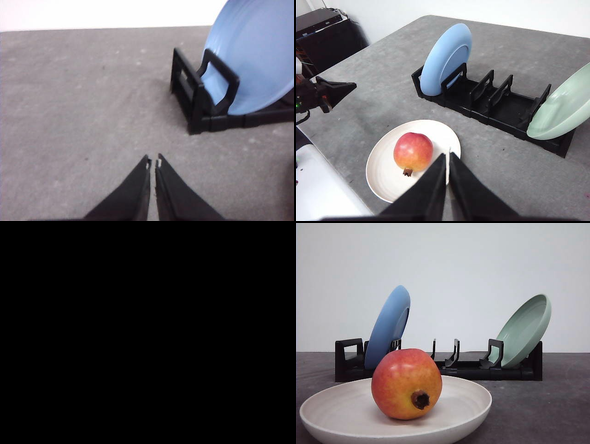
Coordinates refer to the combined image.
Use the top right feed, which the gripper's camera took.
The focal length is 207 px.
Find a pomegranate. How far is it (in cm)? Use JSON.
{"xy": [413, 151], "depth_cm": 39.2}
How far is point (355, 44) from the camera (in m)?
1.739
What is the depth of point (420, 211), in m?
0.068
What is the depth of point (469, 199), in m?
0.075
